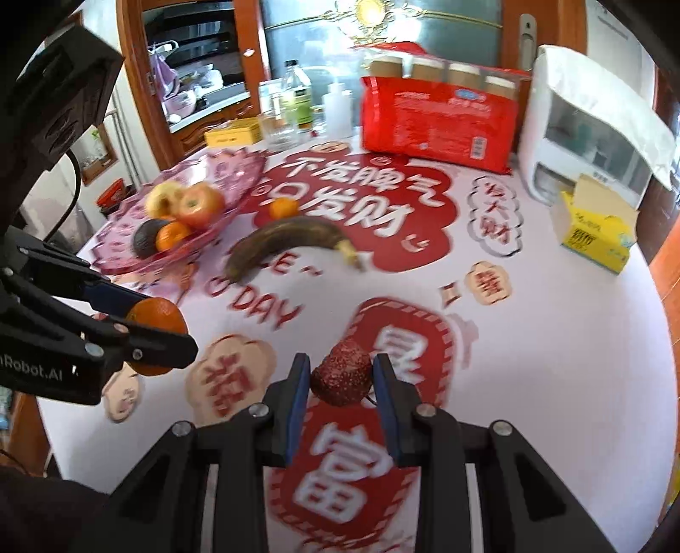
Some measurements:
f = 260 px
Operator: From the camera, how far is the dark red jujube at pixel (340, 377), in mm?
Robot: About 112 mm.
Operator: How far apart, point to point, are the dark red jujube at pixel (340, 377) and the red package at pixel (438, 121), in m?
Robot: About 0.439 m.
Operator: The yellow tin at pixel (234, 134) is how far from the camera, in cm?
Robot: About 53.2 cm.
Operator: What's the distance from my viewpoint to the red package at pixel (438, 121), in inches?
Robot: About 13.8 in.
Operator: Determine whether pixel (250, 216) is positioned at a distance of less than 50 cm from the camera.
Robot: Yes.
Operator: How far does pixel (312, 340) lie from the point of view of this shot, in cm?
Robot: About 21.7 cm.
